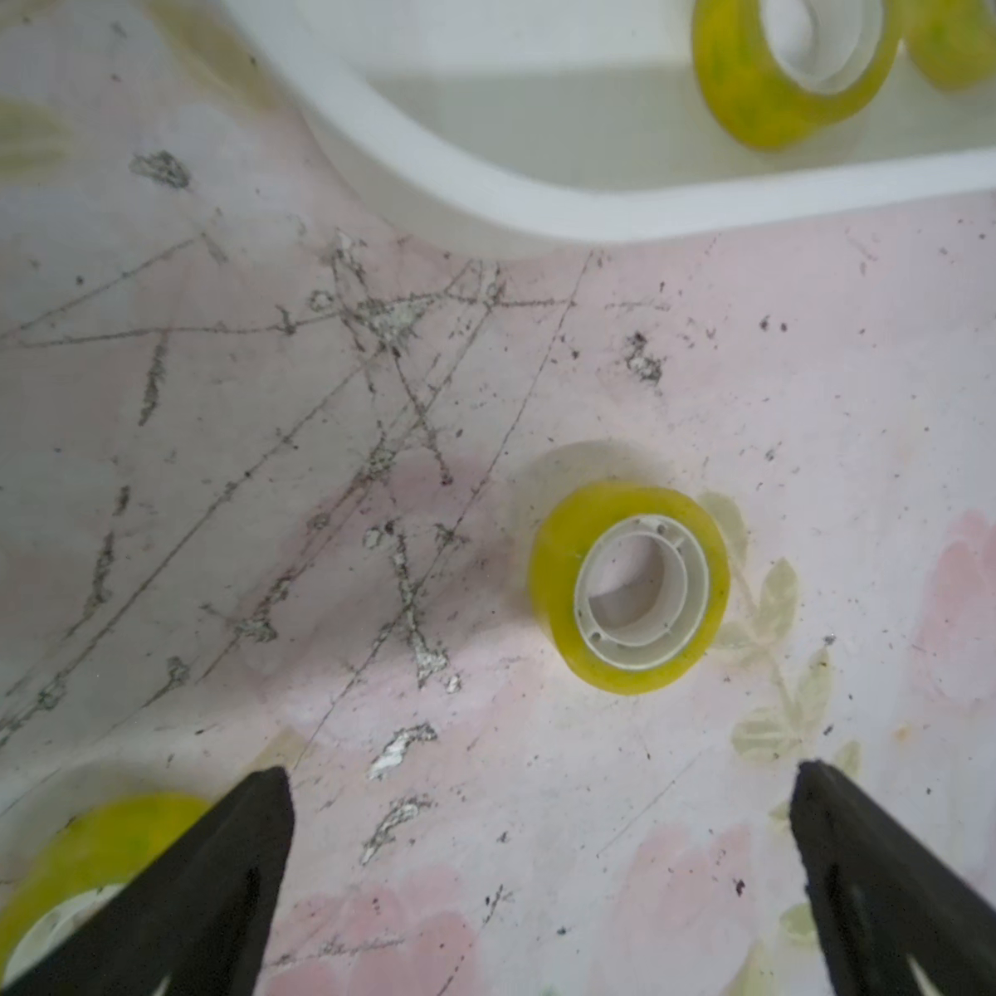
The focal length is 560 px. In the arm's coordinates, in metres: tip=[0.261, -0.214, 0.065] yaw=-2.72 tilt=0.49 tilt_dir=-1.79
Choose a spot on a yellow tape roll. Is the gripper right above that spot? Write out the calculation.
Yellow tape roll: pixel (637, 648)
Going straight down, the gripper lands at: (483, 679)
Gap right in the picture: about 0.035 m
Gap up in the picture: about 0.008 m
Picture right, in the arm's axes = (cos(yaw), sin(yaw)) = (cos(-2.72), sin(-2.72)) = (-0.912, -0.409)
Picture up, in the arm's axes = (-sin(yaw), cos(yaw)) = (0.409, -0.912)
Move = gap right * picture right + gap up * picture up = 0.035 * (-0.912, -0.409) + 0.008 * (0.409, -0.912) = (-0.029, -0.022) m
Target = tip + move = (0.261, -0.214) + (-0.029, -0.022) = (0.232, -0.236) m
Distance to move = sqrt((-0.029)^2 + (-0.022)^2) = 0.036 m
Lined up (within 0.02 m)? 0.036 >= 0.02, so no
